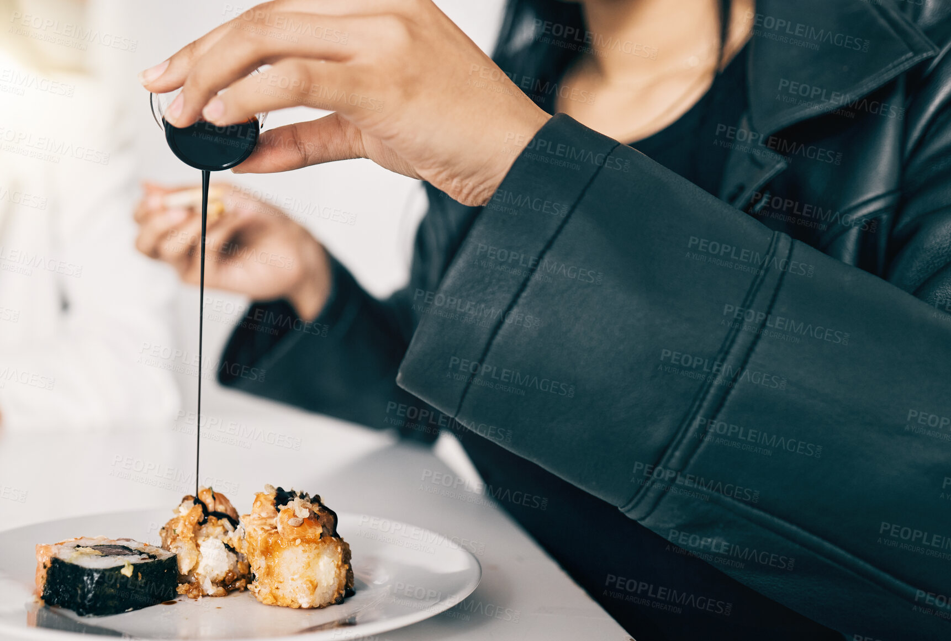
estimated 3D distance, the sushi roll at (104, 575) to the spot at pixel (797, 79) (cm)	37.5
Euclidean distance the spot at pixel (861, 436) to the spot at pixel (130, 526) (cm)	28.8
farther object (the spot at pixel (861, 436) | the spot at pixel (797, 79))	spot at pixel (797, 79)
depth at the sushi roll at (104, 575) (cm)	29.3
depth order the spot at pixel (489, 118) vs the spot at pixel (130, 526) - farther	spot at pixel (130, 526)
